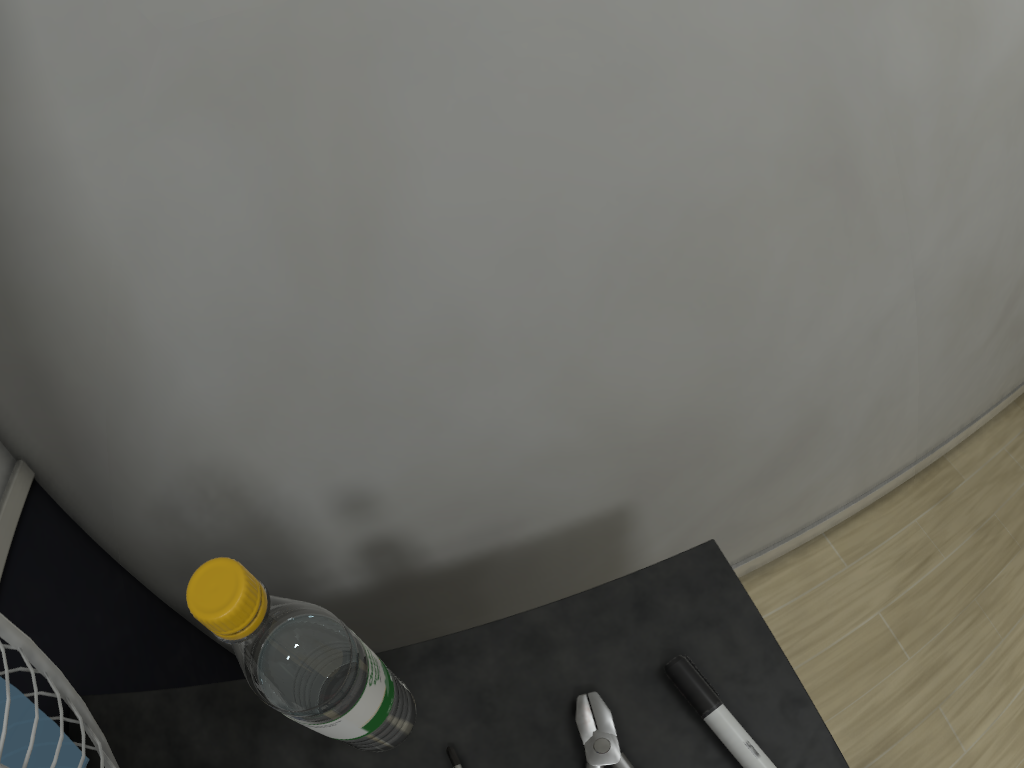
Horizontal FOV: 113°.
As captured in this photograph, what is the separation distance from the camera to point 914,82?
393mm

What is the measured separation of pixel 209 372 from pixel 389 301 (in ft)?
0.548

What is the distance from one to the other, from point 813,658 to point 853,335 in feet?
2.499

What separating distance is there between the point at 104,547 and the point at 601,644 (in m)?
0.565

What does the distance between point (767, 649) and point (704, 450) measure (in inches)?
15.30

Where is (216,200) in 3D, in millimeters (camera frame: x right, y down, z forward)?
(-205, -127, 304)

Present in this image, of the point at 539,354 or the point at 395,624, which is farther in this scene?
the point at 395,624

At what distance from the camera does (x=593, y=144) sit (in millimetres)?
366

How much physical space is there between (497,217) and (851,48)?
39.9 centimetres

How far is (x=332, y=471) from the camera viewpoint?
49.7 centimetres

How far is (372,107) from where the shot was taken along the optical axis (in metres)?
0.302

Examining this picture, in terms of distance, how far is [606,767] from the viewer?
0.277 meters

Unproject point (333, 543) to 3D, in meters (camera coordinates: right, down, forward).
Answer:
(-0.212, 0.190, 0.571)

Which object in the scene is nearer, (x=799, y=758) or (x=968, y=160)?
(x=799, y=758)

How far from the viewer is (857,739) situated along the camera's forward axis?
74.7 cm

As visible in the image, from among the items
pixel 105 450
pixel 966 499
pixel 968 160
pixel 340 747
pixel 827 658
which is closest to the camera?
pixel 340 747

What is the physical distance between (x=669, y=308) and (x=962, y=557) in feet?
4.308

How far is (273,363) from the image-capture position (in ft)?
1.314

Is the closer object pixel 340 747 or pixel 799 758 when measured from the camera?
pixel 799 758

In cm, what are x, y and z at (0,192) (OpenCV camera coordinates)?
(-37.2, -13.9, 22.5)

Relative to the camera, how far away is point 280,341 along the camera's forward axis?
0.390 meters

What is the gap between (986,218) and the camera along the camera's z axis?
59.1 centimetres

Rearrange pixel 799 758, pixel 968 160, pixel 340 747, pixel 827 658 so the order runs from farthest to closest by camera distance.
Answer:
pixel 827 658
pixel 968 160
pixel 340 747
pixel 799 758
